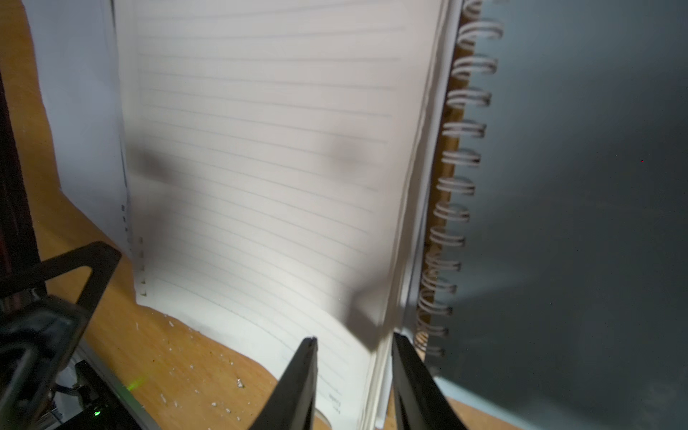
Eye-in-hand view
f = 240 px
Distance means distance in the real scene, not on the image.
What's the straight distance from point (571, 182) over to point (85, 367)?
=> 55.9 centimeters.
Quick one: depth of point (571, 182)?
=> 6.8 centimeters.
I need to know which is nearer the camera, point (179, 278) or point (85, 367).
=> Point (179, 278).
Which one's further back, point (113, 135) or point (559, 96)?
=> Point (113, 135).
